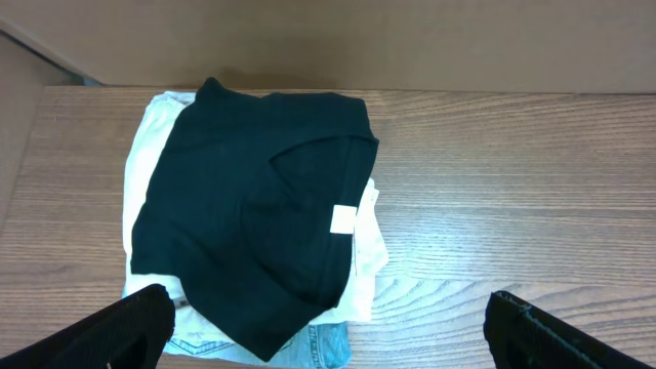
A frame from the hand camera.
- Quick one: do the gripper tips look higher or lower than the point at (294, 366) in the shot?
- Higher.
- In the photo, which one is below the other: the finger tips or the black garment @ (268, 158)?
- The finger tips.
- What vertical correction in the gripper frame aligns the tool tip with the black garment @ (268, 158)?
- Down 4.6 centimetres.
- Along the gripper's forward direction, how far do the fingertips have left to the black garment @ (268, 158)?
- About 23.0 centimetres.
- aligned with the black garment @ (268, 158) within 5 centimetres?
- No.
